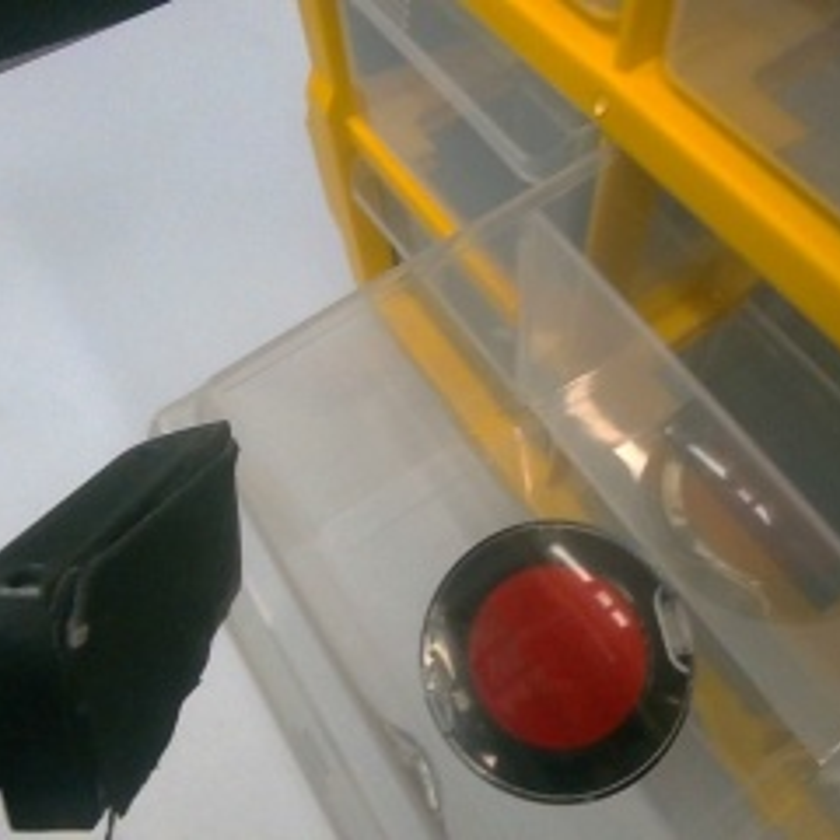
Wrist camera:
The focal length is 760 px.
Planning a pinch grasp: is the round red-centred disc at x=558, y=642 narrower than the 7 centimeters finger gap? Yes.
